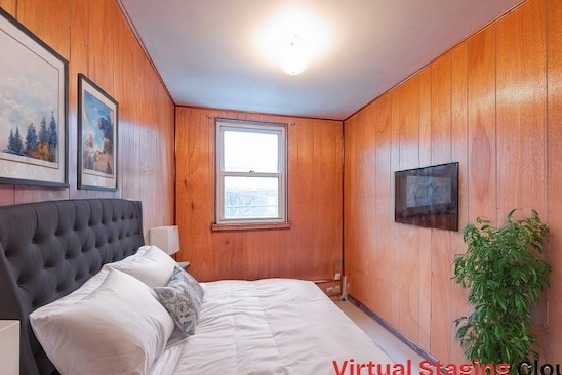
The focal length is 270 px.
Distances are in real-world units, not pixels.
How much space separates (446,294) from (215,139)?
3.08 metres

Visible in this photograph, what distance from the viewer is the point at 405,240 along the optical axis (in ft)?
8.69

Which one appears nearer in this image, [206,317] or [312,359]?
[312,359]

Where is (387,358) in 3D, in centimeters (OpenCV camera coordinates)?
(51, 82, 125)

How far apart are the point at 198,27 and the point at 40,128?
135 cm

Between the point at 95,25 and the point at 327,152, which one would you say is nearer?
the point at 95,25

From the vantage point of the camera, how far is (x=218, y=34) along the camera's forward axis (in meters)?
2.05

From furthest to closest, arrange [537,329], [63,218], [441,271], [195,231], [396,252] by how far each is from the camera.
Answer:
[195,231] → [396,252] → [441,271] → [537,329] → [63,218]

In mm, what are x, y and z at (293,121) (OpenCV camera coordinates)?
(187, -958, 3927)

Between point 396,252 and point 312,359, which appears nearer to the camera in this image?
point 312,359

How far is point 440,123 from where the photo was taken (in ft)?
7.46

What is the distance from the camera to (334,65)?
2470mm

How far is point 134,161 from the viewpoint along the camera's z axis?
2111 mm

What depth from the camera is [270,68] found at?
2.53 metres

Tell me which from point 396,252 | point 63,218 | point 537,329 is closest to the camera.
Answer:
point 63,218

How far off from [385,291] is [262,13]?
289cm

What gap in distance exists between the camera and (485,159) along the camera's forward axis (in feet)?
6.08

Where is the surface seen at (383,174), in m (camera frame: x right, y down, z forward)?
(1.18, -0.14, 3.08)

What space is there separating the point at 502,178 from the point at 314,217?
246cm

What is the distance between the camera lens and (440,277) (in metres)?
2.18

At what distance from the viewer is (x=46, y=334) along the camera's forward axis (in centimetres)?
87

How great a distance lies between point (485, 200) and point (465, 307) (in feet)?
2.66

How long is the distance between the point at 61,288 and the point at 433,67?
9.73 ft
